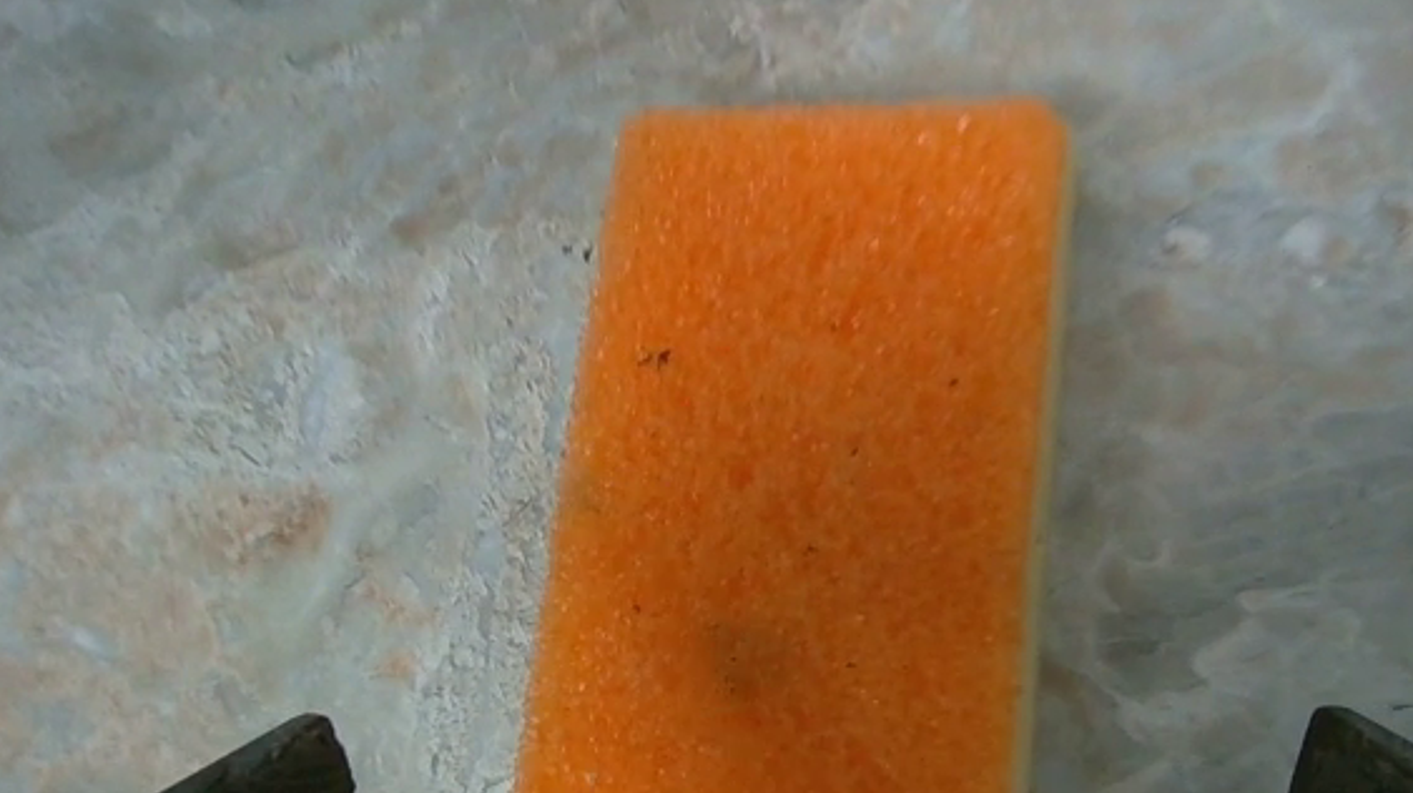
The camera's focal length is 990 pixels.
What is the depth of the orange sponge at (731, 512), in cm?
13.6
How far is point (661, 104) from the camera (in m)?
0.176
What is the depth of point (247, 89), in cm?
20.7
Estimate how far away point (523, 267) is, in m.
0.177
